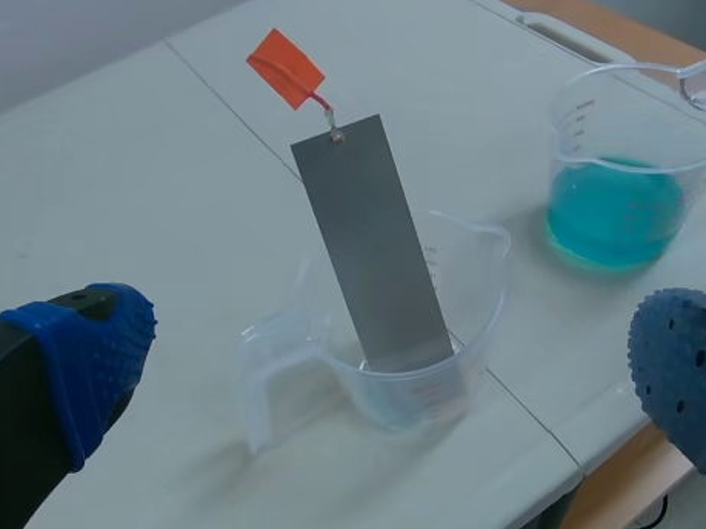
Q: Compute the depth of the surface at x=171, y=442 in camera coordinates.
Options: 329 millimetres | 191 millimetres
A: 329 millimetres
Q: Tell me which of the surface at x=273, y=69 and the surface at x=25, y=362 is more distant from the lens.
Options: the surface at x=273, y=69 | the surface at x=25, y=362
A: the surface at x=273, y=69
Q: Range to the surface at x=563, y=79?
Options: 106 millimetres | 232 millimetres | 509 millimetres | 1116 millimetres
A: 509 millimetres
